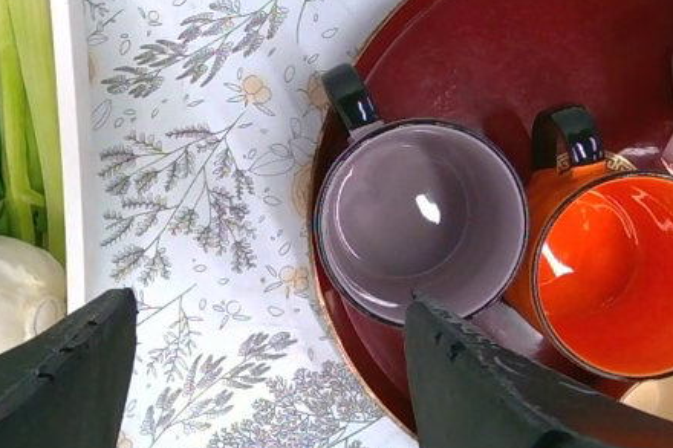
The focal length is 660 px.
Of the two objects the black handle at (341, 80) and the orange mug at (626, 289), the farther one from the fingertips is the orange mug.
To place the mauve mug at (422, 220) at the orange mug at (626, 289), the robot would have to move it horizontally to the right in the image.
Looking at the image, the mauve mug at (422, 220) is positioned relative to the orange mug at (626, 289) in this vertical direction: up.
